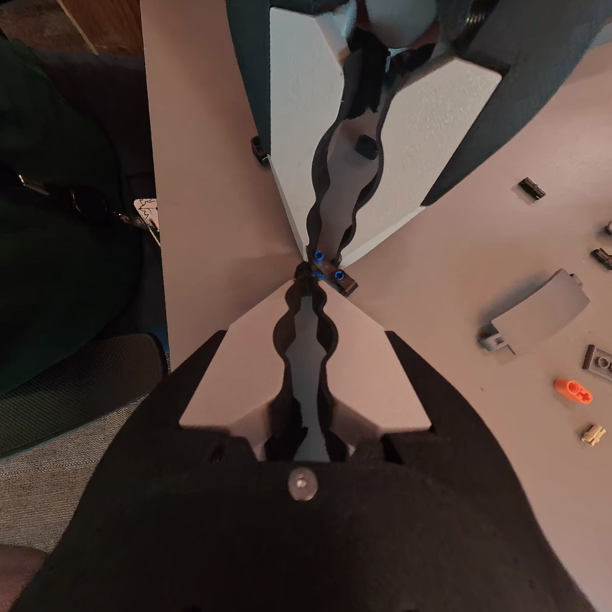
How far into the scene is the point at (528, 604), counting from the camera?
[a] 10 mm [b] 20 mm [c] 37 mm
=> c
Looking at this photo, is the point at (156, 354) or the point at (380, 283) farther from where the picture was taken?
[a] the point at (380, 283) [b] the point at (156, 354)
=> b
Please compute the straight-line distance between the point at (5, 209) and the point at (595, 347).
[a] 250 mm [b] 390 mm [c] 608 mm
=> b
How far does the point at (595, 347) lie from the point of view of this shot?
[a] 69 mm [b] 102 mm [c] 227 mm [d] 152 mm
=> d
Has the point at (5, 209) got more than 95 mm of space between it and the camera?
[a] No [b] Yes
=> b
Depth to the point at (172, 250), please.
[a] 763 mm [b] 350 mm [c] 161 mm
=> c
